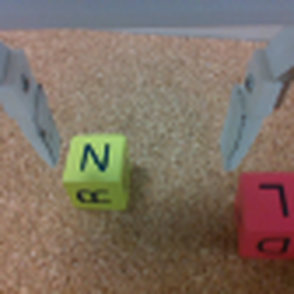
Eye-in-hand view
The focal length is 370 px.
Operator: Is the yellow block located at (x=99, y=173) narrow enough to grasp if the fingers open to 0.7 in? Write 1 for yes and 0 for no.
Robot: 0
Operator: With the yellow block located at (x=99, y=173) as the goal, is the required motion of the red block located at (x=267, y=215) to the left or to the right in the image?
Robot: left
